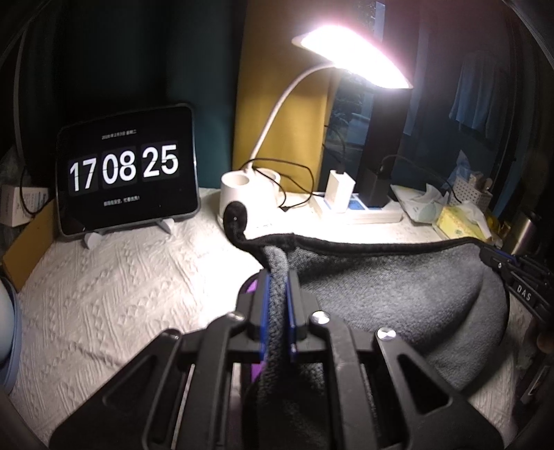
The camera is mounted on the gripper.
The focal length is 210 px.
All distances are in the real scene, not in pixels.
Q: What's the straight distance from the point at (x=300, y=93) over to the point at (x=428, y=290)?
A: 287 millimeters
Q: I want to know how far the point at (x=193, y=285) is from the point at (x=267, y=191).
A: 169 millimeters
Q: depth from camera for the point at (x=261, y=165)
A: 352 millimeters
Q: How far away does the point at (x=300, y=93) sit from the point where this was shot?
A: 263 millimeters
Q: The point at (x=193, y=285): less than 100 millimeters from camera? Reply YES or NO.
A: NO
